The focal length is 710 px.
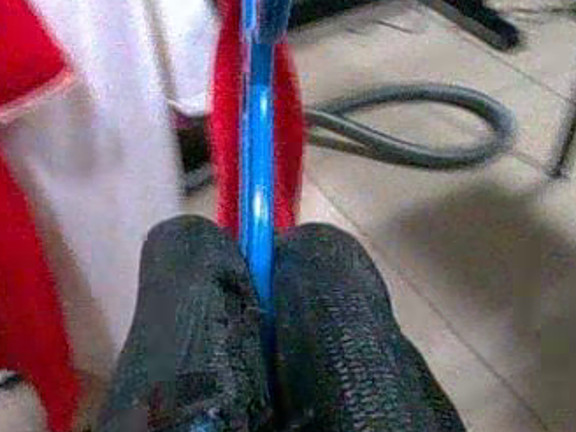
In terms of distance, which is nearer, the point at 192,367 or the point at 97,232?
the point at 192,367

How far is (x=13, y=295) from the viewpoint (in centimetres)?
63.8

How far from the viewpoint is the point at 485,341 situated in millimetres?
1035

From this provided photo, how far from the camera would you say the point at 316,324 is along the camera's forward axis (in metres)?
0.071

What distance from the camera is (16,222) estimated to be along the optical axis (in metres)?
0.605

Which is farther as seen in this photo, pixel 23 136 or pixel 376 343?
pixel 23 136

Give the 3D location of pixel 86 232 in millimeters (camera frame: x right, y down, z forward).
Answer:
(-197, 16, 682)

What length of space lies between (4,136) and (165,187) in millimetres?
164

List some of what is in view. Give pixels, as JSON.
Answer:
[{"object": "blue hanger", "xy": [257, 90]}]

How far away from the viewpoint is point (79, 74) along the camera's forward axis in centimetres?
56.3

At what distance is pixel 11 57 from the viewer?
1.616 ft

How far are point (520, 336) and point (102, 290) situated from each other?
1.970 feet

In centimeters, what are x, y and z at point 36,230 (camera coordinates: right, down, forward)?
(-23.0, 1.4, 63.1)

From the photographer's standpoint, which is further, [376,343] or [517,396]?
[517,396]

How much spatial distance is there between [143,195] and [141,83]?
5.06 inches

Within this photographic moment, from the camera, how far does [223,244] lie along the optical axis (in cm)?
7.9

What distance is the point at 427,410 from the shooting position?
0.206ft

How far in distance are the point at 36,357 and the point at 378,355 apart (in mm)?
701
